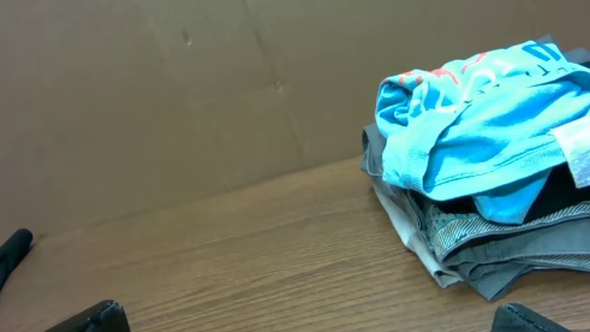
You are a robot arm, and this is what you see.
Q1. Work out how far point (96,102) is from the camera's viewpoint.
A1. 0.631 m

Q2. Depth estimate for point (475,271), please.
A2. 0.309 m

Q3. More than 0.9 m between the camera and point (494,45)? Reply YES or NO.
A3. NO

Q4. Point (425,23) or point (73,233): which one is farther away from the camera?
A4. Point (73,233)

